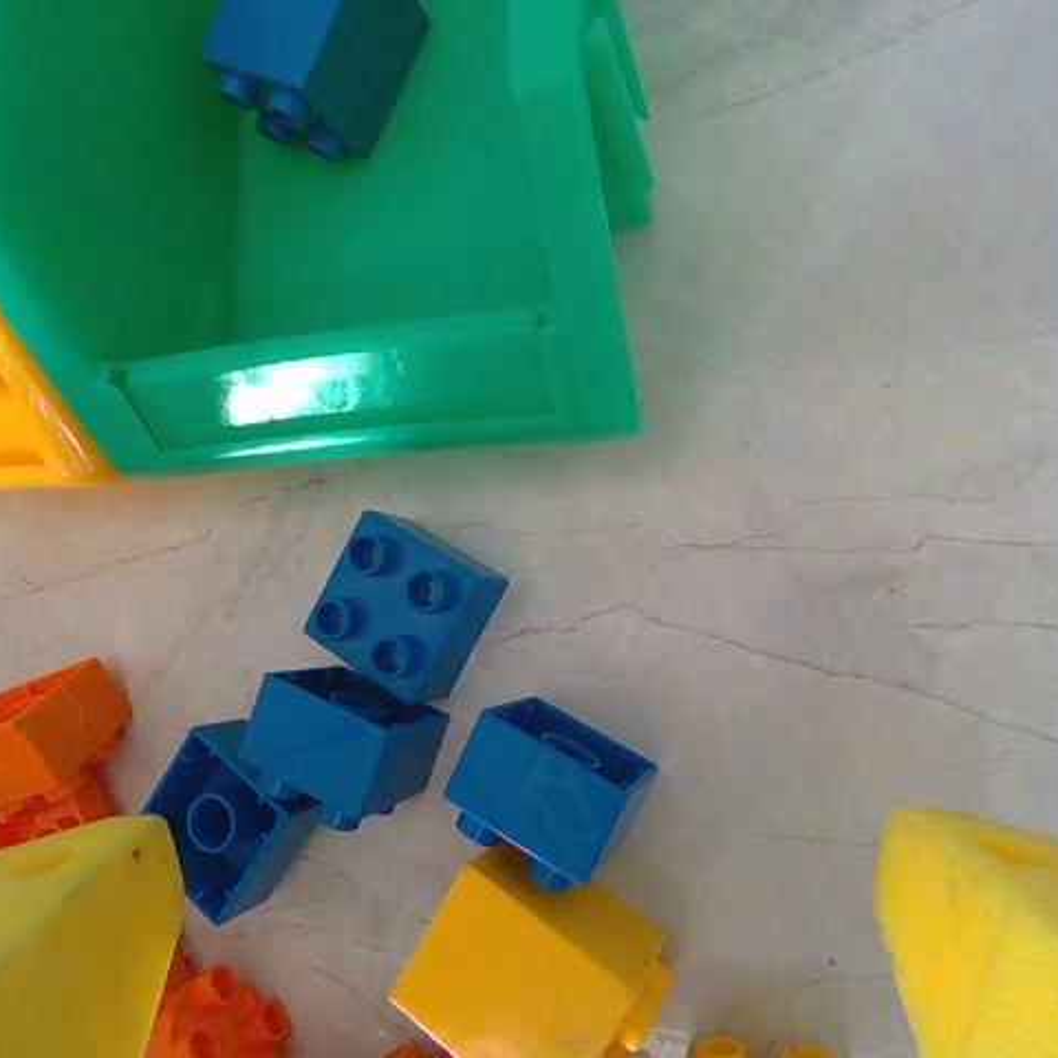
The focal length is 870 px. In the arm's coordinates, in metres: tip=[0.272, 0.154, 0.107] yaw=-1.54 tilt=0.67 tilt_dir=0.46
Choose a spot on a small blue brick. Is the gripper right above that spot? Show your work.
Small blue brick: pixel (404, 607)
Where the gripper would land: (658, 765)
Offset right in the image ≈ -0.052 m
Offset up in the image ≈ 0.033 m
Image right, in the arm's axes = (cos(yaw), sin(yaw)) = (cos(-1.54), sin(-1.54)) = (0.031, -1.000)
Image up, in the arm's axes = (-sin(yaw), cos(yaw)) = (1.000, 0.031)
Move = offset right × image right + offset up × image up = -0.052 × (0.031, -1.000) + 0.033 × (1.000, 0.031) = (0.031, 0.053) m
Target = tip + move = (0.272, 0.154) + (0.031, 0.053) = (0.303, 0.207) m
Distance to move = √(0.031² + 0.053²) = 0.061 m
Lined up (within 0.02 m)? 0.061 ≥ 0.02, so no
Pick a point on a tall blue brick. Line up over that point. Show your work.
Tall blue brick: pixel (322, 65)
Where the gripper would land: (658, 765)
Offset right in the image ≈ -0.064 m
Offset up in the image ≈ 0.152 m
Image right, in the arm's axes = (cos(yaw), sin(yaw)) = (cos(-1.54), sin(-1.54)) = (0.031, -1.000)
Image up, in the arm's axes = (-sin(yaw), cos(yaw)) = (1.000, 0.031)
Move = offset right × image right + offset up × image up = -0.064 × (0.031, -1.000) + 0.152 × (1.000, 0.031) = (0.150, 0.069) m
Target = tip + move = (0.272, 0.154) + (0.150, 0.069) = (0.422, 0.223) m
Distance to move = √(0.150² + 0.069²) = 0.165 m
Lined up to begin with (within 0.02 m)? 0.165 ≥ 0.02, so no
